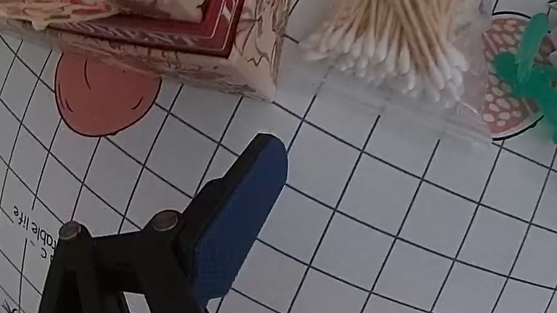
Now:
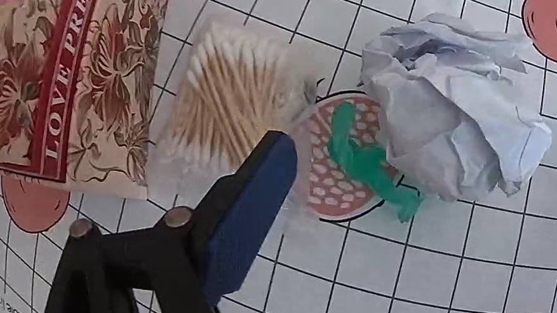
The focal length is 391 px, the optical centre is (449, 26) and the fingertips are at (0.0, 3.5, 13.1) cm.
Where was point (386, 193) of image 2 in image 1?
[551, 113]
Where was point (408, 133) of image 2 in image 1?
out of view
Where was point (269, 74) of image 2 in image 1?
out of view
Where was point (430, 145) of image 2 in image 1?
out of view
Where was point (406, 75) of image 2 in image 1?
out of view
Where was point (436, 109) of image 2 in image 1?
out of view
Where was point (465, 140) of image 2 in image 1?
out of view
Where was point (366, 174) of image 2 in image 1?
[538, 90]
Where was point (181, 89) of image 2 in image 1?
out of view
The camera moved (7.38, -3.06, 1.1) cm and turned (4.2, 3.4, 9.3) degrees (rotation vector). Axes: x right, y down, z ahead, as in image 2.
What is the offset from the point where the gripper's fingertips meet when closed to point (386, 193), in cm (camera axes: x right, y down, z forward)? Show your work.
In image 1: (551, 113)
Lens distortion: noticeable, but triangulation still works here
Corrected for the turn = (551, 113) rotated by (-4.2, -3.4, -9.3) degrees = (543, 126)
Shift in x = 543 - 386 = 157 px
Pixels from centre = 543 - 449 = 94 px
Depth = (focal length * move right - pixels from centre * move ahead) / shift = (391 * 7.38 - 94 * 1.1) / 157 = (2885.58 - 103.4) / 157 = 2782.18 / 157 = 17.7 cm
Right of the camera ~ -3.1 cm
Down from the camera ~ 8.2 cm
Offset = (right, down, depth) - fingertips = (-3.1, 8.2, 17.7) - (0.0, 3.5, 13.1) = (-3.1, 4.7, 4.6) cm
Would closing now pinch that exact spot? no
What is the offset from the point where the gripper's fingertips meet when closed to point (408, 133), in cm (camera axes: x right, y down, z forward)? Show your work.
In image 1: out of view, so can't triangulate
Depth by eye ~ 12.1 cm
Right of the camera = (x - centre x) * depth / focal length = (408 - 449) * 12.1 / 391 = -1.3 cm
Down from the camera = (y - centre y) * depth / focal length = (133 - 26) * 12.1 / 391 = 3.3 cm
Offset = (right, down, depth) - fingertips = (-1.3, 3.3, 12.1) - (0.0, 3.5, 13.1) = (-1.3, -0.2, -1.0) cm
Would closing now pinch that exact spot? yes
